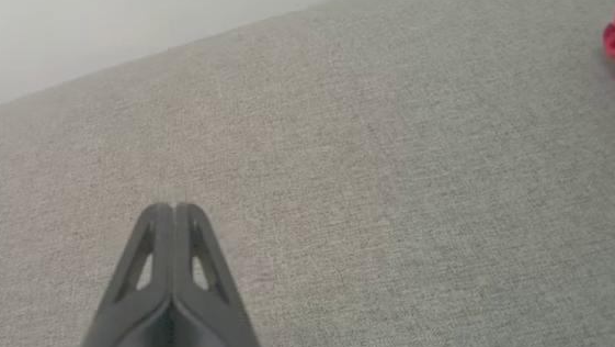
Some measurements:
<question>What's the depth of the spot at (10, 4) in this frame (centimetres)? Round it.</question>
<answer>Roughly 55 centimetres from the viewpoint.</answer>
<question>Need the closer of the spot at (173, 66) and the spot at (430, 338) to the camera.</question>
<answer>Going with the spot at (430, 338).</answer>
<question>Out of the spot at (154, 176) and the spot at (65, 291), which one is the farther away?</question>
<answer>The more distant is the spot at (154, 176).</answer>
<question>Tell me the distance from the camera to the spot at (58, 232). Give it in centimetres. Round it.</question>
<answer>About 28 centimetres from the camera.</answer>
